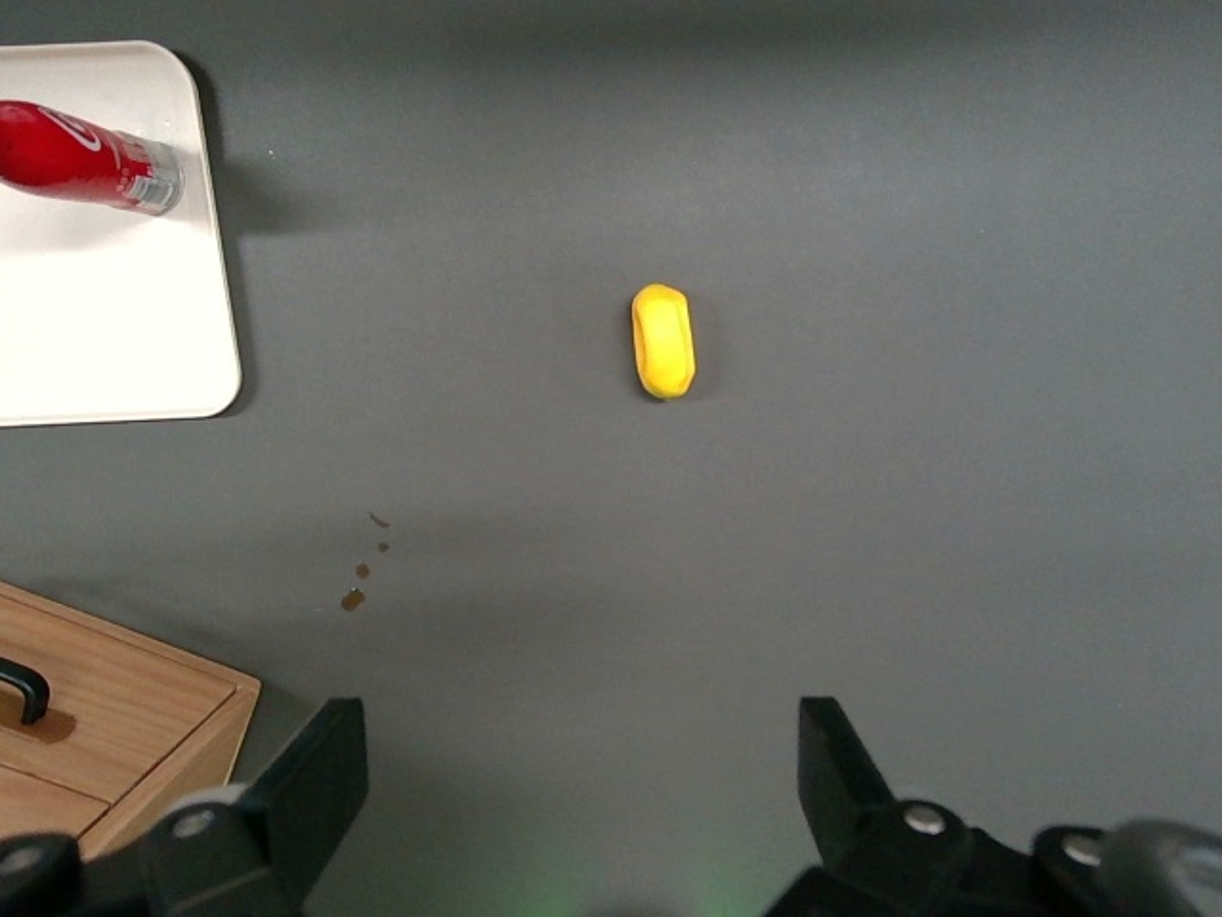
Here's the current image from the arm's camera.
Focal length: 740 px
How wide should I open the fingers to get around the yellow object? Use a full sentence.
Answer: From the image, the width of the yellow object is estimated at 3.9cm.
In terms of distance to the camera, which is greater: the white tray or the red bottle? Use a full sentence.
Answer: Depth comparison of the white tray and the red bottle: the farther is the white tray.
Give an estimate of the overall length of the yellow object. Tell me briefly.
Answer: Measured end to end, the yellow object is approximately 8.0cm.
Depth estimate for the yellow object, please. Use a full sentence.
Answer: Looking through the camera, the yellow object is about 51.9cm away.
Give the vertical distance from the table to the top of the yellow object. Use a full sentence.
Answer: Measured up from the table, the highest point of the yellow object is at 4.7cm.
